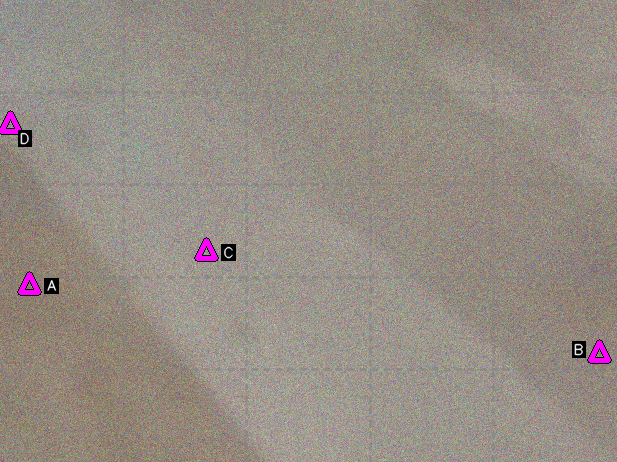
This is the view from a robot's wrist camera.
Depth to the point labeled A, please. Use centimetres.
about 23 cm

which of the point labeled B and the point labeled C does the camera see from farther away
the point labeled C

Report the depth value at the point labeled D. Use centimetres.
about 28 cm

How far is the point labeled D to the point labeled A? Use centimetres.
about 7 cm

